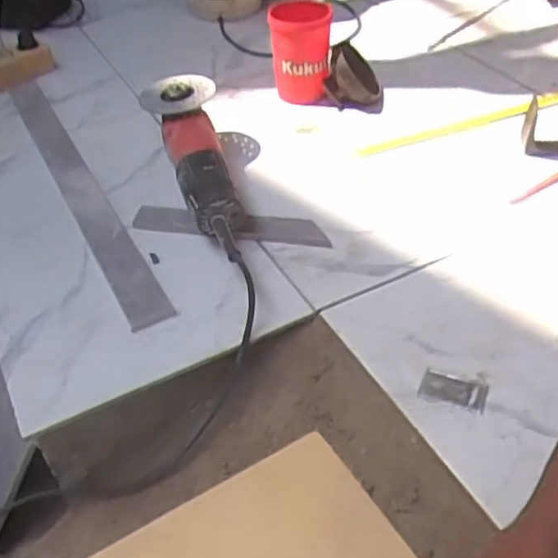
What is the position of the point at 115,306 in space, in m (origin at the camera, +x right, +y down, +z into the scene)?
(-0.171, 0.029, 0.678)

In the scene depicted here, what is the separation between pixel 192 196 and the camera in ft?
2.35

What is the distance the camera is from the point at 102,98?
1005mm

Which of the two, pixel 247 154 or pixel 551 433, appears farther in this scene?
pixel 247 154

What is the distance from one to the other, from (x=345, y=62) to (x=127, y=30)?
0.44 metres

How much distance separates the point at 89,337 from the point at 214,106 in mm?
448

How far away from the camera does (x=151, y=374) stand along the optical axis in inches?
24.46

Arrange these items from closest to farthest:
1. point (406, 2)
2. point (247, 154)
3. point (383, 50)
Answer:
point (247, 154), point (383, 50), point (406, 2)

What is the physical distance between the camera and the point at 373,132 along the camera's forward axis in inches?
36.59

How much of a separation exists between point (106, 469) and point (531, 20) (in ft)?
3.43

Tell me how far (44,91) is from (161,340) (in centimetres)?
59.0

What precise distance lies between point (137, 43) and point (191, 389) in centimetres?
71.9

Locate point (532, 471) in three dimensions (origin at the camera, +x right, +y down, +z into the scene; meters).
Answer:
(0.205, 0.156, 0.528)

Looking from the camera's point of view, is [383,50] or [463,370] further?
[383,50]

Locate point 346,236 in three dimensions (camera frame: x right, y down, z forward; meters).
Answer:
(0.077, -0.048, 0.751)

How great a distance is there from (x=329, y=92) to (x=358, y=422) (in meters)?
0.54

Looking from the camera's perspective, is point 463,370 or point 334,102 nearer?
point 463,370

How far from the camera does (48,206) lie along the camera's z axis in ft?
2.69

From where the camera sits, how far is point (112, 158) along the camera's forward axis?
888 millimetres

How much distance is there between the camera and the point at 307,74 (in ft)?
3.11

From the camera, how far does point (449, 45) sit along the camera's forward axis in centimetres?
113.4

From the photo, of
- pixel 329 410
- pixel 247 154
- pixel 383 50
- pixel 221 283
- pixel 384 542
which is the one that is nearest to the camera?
pixel 384 542

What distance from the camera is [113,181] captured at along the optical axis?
858 millimetres
